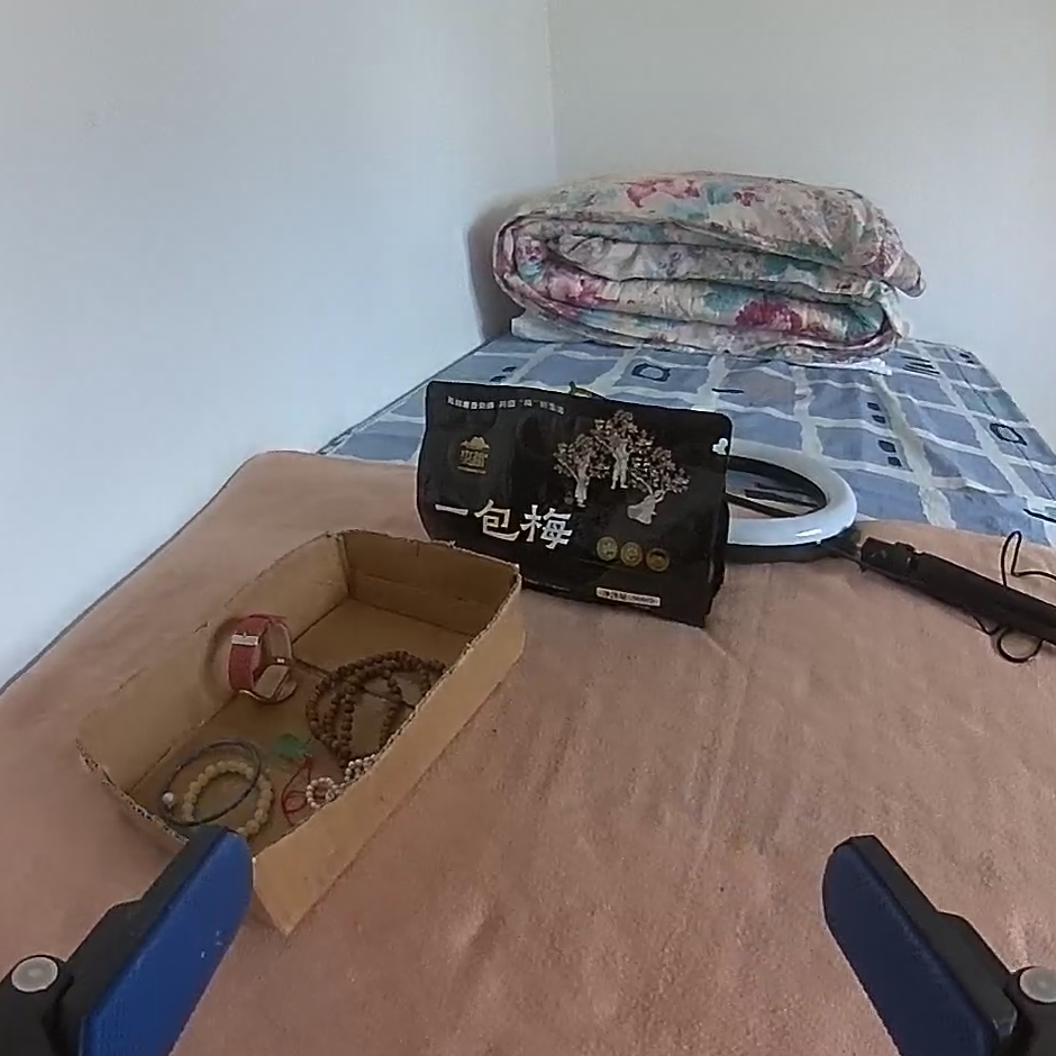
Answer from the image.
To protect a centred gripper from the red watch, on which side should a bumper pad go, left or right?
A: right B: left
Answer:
B
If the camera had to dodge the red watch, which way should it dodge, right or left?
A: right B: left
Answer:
A
